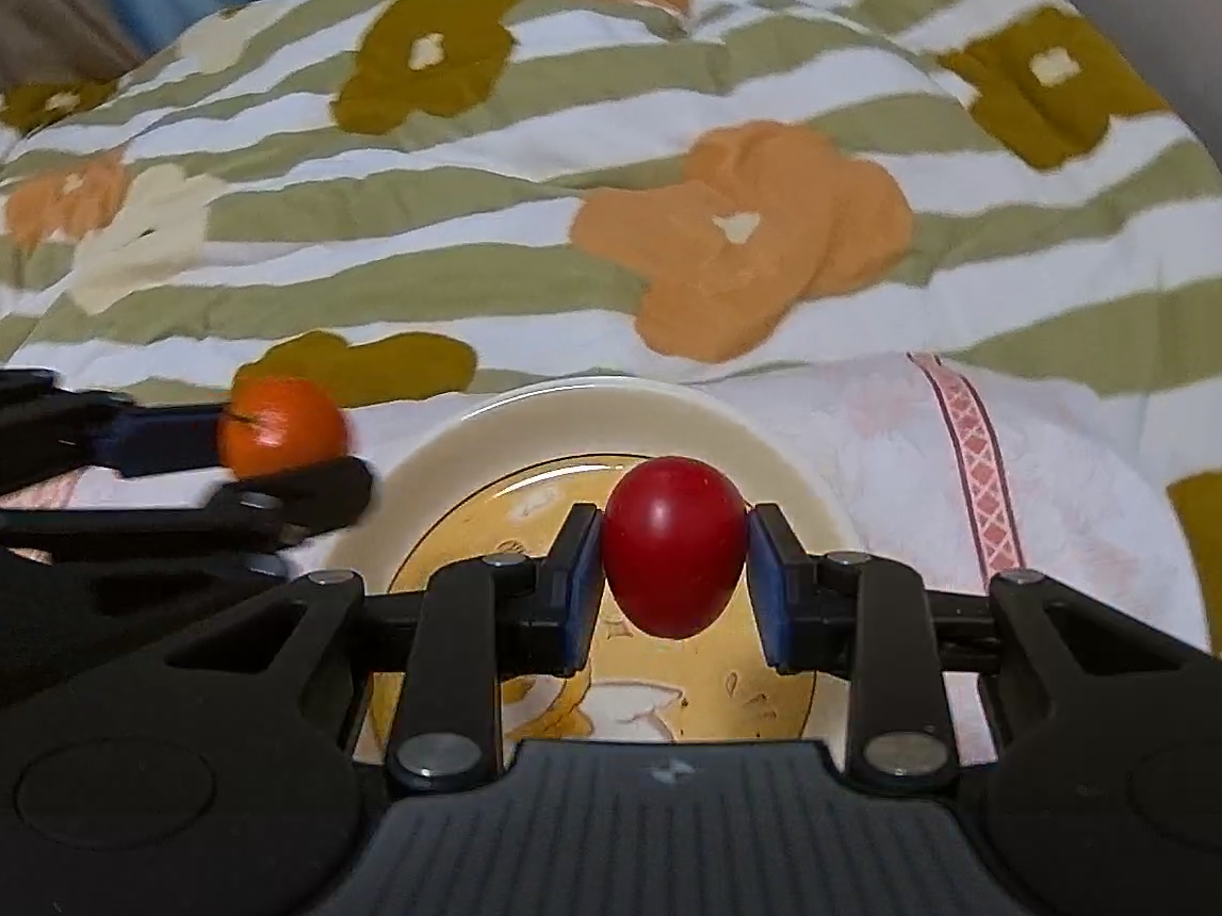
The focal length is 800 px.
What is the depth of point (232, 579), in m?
0.12
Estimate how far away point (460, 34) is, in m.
0.86
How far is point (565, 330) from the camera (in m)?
0.62
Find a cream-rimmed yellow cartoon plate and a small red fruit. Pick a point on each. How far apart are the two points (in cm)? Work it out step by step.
Cream-rimmed yellow cartoon plate: pixel (506, 471), depth ≈ 31.3 cm
Small red fruit: pixel (671, 514), depth ≈ 13.0 cm
Difference in the image plane ≈ 7.0 cm
Depth difference = 31.3 − 13.0 = 18.3 cm
Distance = √(difference in the image plane² + depth difference²) = √(7.0² + 18.3²) = 19.6 cm
